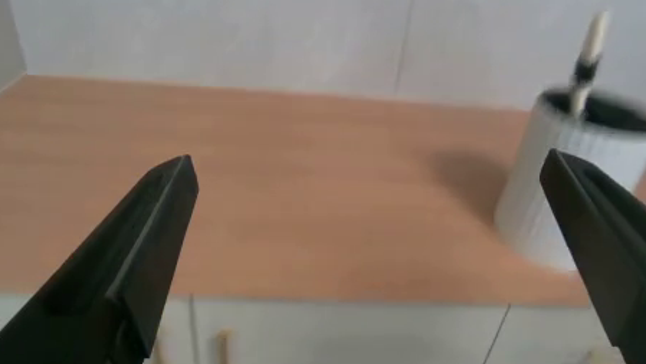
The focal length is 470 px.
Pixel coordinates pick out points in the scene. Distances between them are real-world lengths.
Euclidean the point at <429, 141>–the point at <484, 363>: 40.2 centimetres.
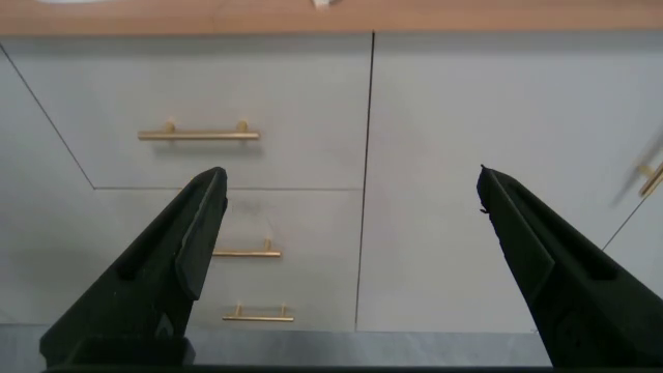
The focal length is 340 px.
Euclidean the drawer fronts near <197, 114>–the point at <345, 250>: 30.8 centimetres.
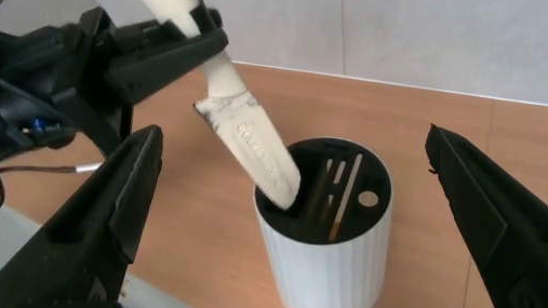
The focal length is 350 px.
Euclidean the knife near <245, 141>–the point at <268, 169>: 3.7 centimetres.
